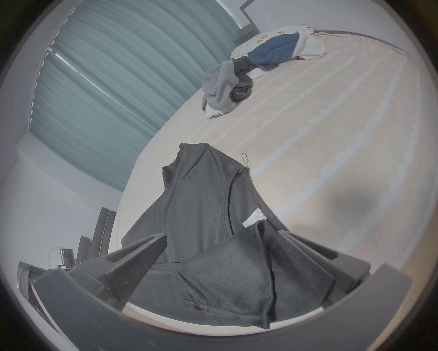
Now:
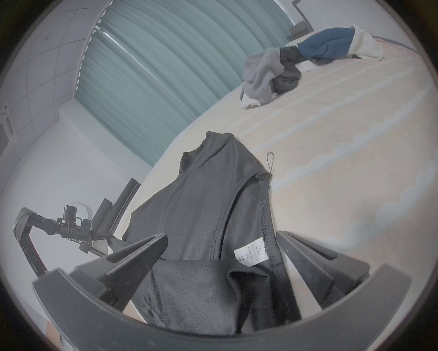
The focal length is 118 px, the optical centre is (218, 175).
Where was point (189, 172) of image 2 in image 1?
[175, 183]
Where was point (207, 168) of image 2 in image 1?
[193, 176]
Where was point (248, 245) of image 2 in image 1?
[251, 216]
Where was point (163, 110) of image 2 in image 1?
[121, 129]
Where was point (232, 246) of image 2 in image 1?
[239, 222]
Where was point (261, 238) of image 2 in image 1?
[257, 208]
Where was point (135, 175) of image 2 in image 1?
[105, 203]
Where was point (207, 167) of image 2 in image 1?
[193, 175]
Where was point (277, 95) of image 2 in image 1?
[236, 104]
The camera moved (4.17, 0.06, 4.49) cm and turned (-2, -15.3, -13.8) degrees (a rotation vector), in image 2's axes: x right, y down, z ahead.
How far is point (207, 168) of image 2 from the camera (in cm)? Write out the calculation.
In image 1: (193, 176)
Lens distortion: small
Corrected for the turn = (193, 176) rotated by (2, 15.3, 13.8) degrees = (226, 170)
Parallax in x = 226 - 207 = 19 px
Pixels from centre = 226 - 218 = 8 px
Depth = (focal length · move right - pixels from centre · move ahead) / parallax = (118 · 4.17 - 8 · 4.49) / 19 = (492.06 - 35.92) / 19 = 456.14 / 19 = 24.0 cm
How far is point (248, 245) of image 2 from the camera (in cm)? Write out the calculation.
In image 1: (251, 216)
Lens distortion: too large to triangulate
Estimated depth ≈ 9.7 cm
